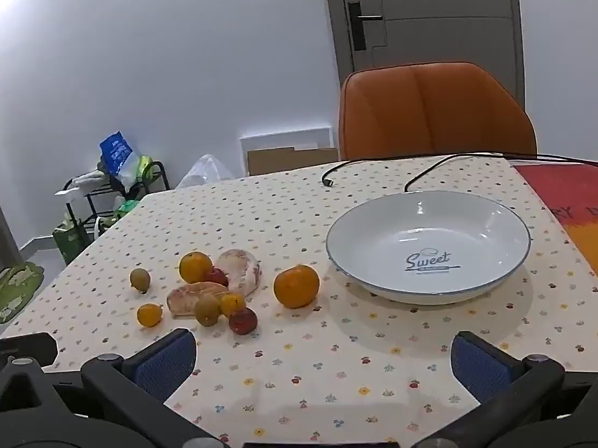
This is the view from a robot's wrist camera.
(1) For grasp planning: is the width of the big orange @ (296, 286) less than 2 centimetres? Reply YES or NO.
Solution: NO.
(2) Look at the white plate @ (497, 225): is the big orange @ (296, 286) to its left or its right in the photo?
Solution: Left.
